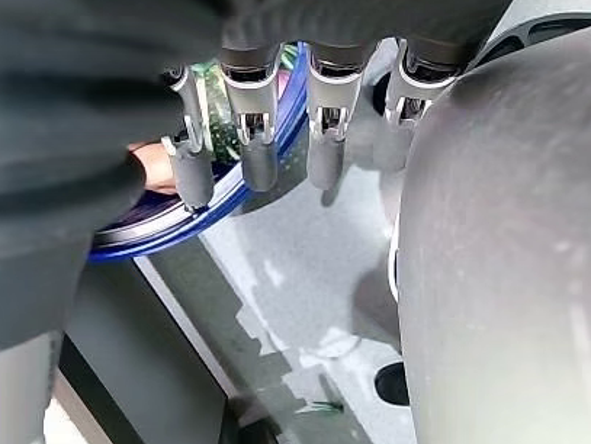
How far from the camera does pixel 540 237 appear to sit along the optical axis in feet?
0.291

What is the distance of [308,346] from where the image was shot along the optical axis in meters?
0.755

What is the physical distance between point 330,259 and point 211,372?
11.71 inches

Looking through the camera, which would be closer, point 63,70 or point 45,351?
point 63,70

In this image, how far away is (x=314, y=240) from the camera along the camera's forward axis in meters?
0.724

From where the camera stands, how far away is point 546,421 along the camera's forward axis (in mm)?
78

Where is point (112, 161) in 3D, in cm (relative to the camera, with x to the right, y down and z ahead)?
(-2.5, -0.8, 6.5)

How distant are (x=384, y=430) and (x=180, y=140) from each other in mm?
741

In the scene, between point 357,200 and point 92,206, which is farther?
point 357,200

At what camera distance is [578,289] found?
7.9 centimetres

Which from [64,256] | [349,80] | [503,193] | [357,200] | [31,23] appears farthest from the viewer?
[357,200]

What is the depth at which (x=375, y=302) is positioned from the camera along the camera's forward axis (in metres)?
0.726

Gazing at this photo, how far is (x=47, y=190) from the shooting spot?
0.177ft

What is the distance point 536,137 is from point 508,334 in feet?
0.133

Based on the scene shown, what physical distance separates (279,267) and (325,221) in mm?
107

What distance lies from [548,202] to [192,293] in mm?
722

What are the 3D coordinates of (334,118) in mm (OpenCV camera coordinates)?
(12, -33, 155)

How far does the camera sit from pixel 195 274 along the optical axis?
75.8cm

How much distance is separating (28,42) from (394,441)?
0.841 m

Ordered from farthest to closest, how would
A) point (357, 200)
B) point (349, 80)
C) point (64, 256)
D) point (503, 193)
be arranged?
1. point (357, 200)
2. point (349, 80)
3. point (503, 193)
4. point (64, 256)

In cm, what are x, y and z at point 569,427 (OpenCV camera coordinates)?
(4.6, 3.4, 7.4)

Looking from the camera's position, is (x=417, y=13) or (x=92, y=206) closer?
(x=92, y=206)

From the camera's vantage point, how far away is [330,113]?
0.503 ft
